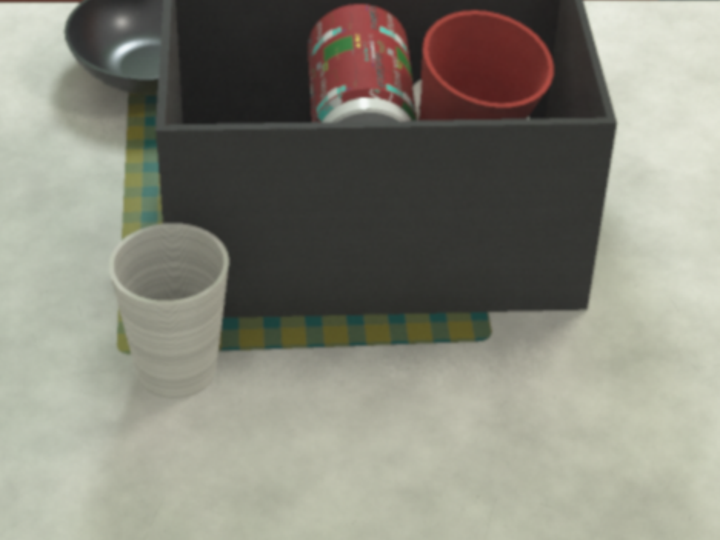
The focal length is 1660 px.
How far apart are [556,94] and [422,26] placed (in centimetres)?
11.6

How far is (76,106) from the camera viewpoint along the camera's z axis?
1.36 metres

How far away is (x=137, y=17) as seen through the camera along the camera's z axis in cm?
143.0

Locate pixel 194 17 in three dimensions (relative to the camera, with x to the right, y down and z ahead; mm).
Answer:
(-124, -189, 1242)

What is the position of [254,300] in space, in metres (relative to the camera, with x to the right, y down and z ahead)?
(-0.074, 0.022, 1.176)

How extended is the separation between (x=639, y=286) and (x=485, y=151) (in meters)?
0.20

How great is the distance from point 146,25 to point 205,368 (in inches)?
16.76

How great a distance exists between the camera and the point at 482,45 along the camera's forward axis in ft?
3.81

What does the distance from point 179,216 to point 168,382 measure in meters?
0.11

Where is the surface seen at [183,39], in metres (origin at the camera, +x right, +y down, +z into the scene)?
(-0.133, -0.175, 1.255)

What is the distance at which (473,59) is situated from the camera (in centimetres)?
116.9

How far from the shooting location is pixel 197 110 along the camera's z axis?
4.269ft

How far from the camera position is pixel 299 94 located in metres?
1.30

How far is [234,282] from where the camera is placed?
45.79 inches

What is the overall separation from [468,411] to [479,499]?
7.6cm

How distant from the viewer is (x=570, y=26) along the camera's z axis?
1.21m

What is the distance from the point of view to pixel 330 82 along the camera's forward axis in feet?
3.73

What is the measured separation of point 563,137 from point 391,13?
0.22 meters
